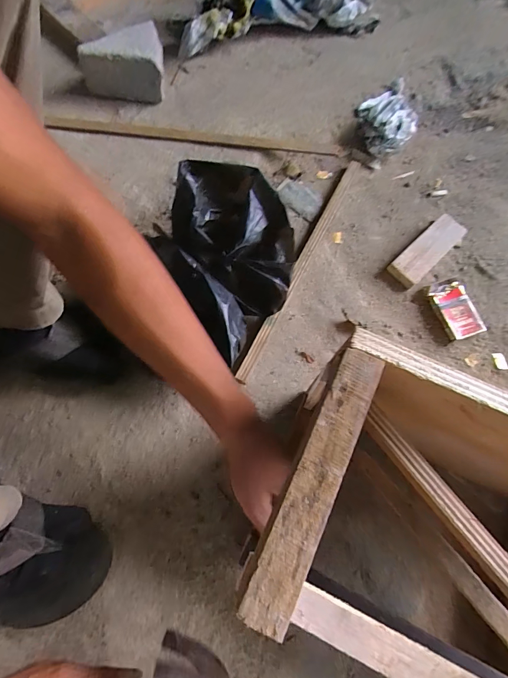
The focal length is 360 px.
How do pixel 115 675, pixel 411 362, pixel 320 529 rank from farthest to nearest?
1. pixel 115 675
2. pixel 411 362
3. pixel 320 529

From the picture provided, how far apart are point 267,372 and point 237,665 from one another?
328 millimetres

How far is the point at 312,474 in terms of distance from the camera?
24.5 cm

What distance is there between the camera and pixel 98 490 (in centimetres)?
43.8

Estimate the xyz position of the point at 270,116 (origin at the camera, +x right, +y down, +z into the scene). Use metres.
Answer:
(0.030, -0.402, 0.644)

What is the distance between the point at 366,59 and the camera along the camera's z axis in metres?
0.72

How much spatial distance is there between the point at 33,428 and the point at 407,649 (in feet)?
1.49

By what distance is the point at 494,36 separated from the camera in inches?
32.02

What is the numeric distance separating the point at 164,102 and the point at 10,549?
2.258 ft

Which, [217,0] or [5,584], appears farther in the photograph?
[217,0]

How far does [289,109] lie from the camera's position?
0.66 meters

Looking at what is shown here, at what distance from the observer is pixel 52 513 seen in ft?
1.31

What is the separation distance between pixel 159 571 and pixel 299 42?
3.197 feet

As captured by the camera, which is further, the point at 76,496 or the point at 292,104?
the point at 292,104

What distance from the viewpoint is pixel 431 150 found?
2.264 ft

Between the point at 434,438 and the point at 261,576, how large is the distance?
0.815 feet

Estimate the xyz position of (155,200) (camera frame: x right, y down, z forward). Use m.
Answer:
(-0.158, -0.222, 0.570)

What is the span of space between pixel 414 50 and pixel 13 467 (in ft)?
3.46

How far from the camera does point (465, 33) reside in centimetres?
78.3

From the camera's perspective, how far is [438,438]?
14.73 inches

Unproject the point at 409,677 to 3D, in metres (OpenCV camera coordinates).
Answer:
(0.107, 0.234, 0.246)

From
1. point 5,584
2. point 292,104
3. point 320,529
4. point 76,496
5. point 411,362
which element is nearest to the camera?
point 320,529
